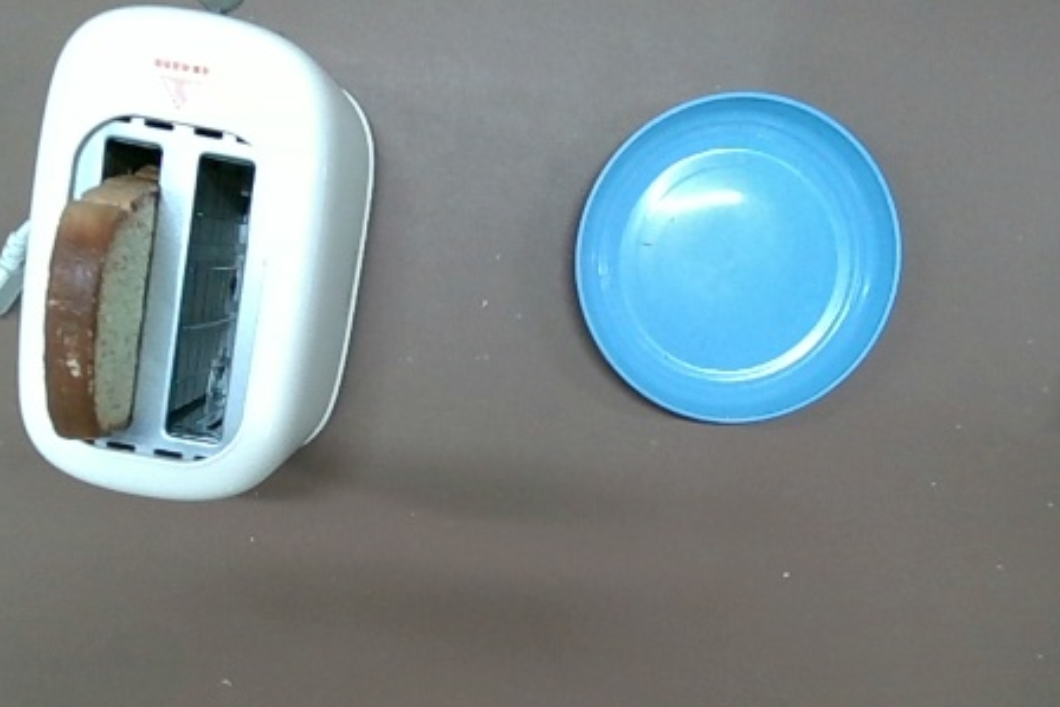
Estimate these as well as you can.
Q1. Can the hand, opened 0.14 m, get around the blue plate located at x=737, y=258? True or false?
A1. False.

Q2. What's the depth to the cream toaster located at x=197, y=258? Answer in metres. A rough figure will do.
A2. 0.43

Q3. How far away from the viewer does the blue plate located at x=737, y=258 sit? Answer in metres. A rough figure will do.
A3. 0.57

